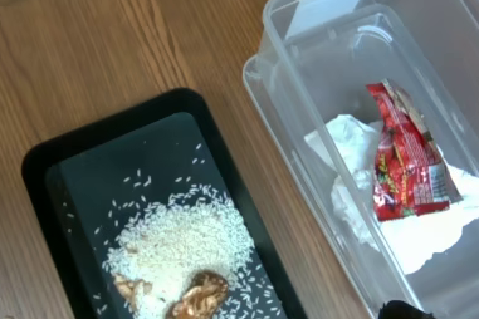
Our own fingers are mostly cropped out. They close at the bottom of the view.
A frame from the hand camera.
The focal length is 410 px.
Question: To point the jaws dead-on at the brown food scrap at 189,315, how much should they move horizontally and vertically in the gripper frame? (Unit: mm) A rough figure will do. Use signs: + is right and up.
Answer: (5, -214)

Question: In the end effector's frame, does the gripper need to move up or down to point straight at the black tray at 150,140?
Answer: down

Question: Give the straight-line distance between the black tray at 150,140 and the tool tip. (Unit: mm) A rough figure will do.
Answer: 336

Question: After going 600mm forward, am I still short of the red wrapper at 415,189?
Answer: no

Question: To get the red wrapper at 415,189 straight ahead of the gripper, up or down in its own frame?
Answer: down

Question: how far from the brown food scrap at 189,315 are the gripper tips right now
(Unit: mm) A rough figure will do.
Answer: 302

